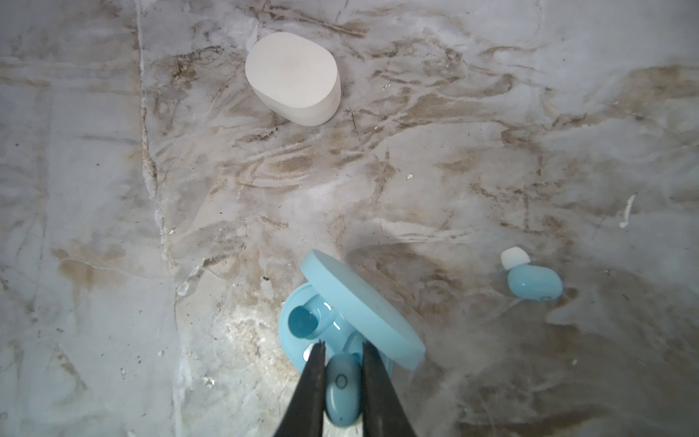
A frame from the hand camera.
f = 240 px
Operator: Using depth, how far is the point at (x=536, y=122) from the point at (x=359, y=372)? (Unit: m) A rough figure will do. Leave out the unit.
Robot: 0.16
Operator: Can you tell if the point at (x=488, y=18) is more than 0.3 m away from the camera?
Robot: no
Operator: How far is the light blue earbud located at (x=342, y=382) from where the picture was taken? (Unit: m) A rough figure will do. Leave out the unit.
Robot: 0.08
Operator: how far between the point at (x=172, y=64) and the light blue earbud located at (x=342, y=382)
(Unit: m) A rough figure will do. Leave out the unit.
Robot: 0.23
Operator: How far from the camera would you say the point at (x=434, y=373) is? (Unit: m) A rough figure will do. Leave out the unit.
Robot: 0.12
